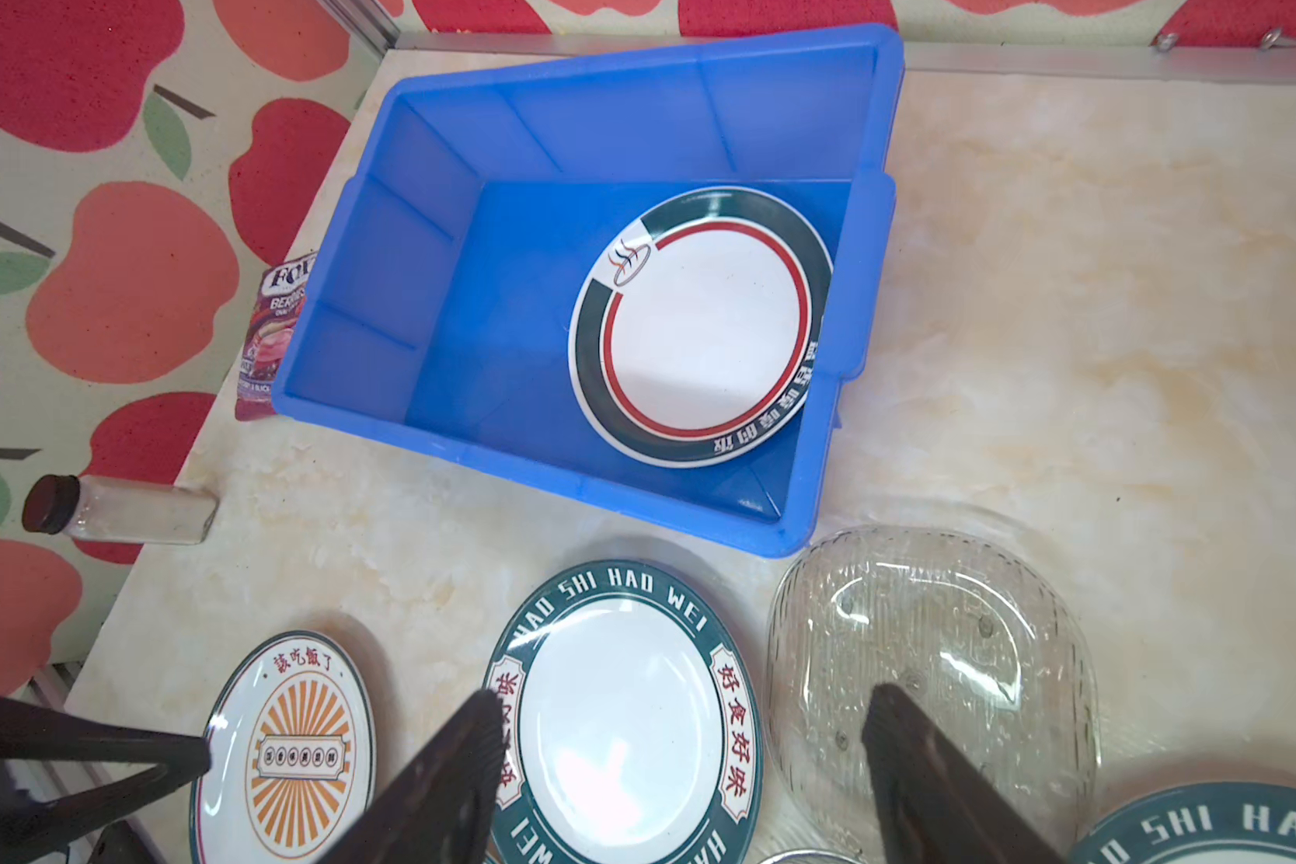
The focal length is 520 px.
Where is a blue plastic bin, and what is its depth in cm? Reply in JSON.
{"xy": [517, 162], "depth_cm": 42.2}
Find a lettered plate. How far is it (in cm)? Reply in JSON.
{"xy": [1216, 841], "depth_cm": 21.1}
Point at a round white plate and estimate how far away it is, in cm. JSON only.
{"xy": [283, 790], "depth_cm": 38.2}
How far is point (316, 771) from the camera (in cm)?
37.7
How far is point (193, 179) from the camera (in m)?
0.524
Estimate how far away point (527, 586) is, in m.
0.358
